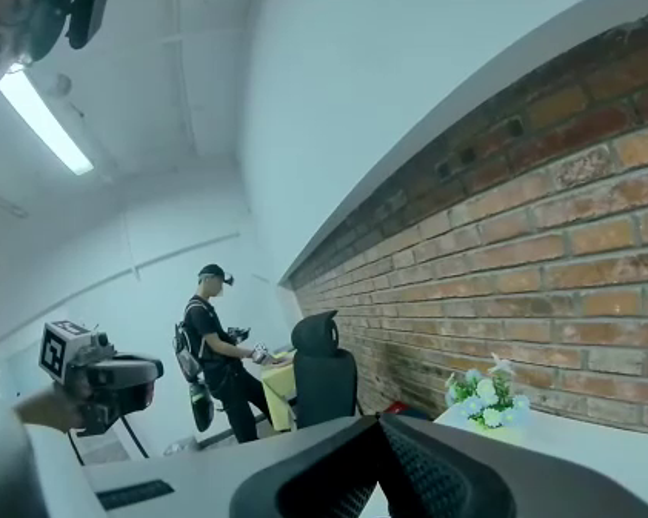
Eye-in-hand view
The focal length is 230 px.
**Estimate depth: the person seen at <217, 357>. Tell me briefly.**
Estimated at 5.4 ft.

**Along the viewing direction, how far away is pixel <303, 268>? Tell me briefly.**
About 6.4 ft.

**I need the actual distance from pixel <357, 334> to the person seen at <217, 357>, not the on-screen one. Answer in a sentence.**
I'd say 3.7 ft.

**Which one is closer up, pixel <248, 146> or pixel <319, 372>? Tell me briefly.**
Pixel <319, 372>, by the look of it.

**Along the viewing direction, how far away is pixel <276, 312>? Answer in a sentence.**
The camera is 8.8 ft from pixel <276, 312>.

